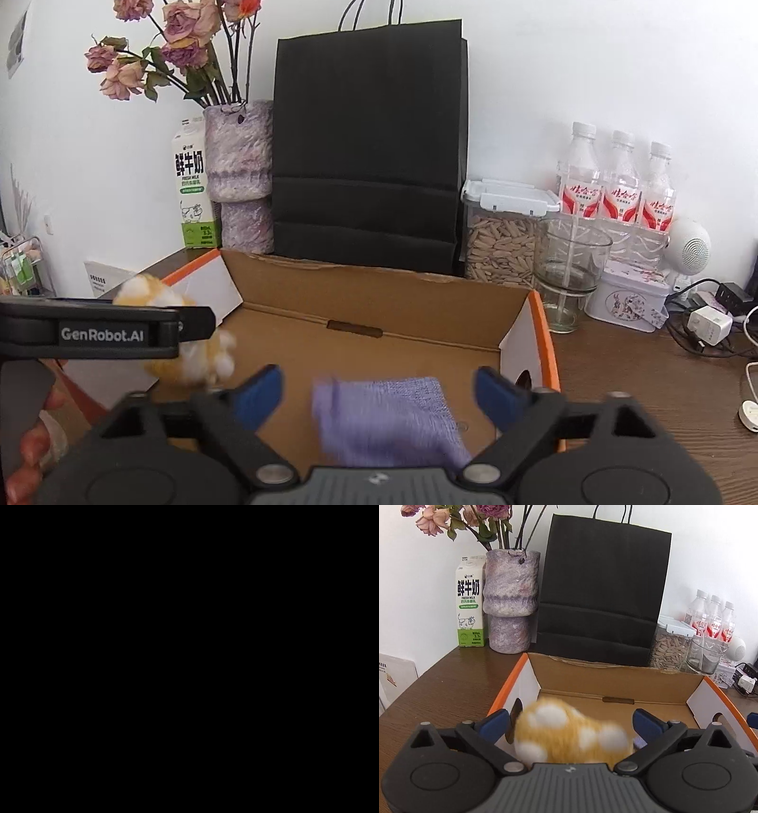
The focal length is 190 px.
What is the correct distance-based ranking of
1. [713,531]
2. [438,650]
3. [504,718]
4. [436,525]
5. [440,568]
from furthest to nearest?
[438,650], [440,568], [713,531], [436,525], [504,718]

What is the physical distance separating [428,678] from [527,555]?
32.7cm

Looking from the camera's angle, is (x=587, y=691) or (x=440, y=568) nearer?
(x=587, y=691)

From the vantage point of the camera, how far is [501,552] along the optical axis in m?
0.337

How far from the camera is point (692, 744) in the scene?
3.02 inches

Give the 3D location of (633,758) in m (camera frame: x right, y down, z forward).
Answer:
(0.025, 0.037, 0.063)

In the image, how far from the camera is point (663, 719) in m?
0.291

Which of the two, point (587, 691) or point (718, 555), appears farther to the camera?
point (718, 555)

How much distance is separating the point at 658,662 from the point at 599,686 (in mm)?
203

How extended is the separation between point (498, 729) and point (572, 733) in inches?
1.88

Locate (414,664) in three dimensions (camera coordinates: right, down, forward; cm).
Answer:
(-66.2, 2.2, 63.8)

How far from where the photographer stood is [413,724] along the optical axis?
0.689ft

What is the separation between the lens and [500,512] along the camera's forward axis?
25.9 centimetres

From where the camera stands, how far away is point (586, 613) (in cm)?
39.9

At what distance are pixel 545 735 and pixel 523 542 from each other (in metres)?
0.479

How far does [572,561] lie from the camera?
0.359 metres

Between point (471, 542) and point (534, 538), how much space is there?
0.192 meters

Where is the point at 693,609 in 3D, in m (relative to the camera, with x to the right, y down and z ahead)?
(0.334, -0.135, 0.433)

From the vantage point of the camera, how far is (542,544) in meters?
0.433

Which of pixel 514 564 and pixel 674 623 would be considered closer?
pixel 514 564

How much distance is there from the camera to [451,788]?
4.1cm

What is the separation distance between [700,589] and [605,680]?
0.421m

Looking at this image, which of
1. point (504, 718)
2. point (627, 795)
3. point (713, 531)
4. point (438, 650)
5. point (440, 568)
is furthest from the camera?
point (438, 650)
